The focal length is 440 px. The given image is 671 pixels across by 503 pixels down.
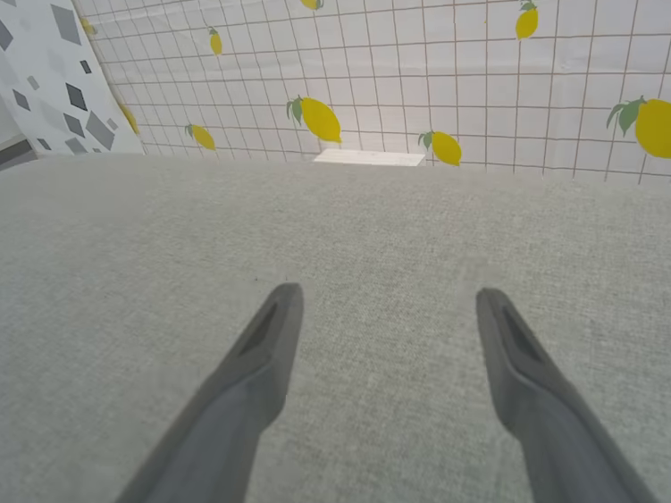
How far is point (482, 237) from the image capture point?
0.199 metres

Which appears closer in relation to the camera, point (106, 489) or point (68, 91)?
point (106, 489)

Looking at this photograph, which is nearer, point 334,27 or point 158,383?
point 158,383

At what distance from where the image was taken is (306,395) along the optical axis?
0.142 meters

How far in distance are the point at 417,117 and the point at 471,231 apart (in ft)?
2.067

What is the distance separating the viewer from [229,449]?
0.072 meters

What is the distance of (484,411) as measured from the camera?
124mm

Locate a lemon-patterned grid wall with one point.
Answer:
(471, 46)

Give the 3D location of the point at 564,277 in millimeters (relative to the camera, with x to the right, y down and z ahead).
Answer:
(90, 10, 166)

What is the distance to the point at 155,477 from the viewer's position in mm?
64

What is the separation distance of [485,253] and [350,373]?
83mm

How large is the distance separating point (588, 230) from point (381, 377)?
122mm

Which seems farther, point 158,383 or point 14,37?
point 14,37

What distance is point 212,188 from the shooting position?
304 millimetres

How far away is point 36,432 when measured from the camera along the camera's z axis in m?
0.152

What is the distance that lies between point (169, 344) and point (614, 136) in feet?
2.333

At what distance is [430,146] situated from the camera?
805 mm

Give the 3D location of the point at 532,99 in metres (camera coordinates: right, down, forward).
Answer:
(0.312, -0.239, 0.672)
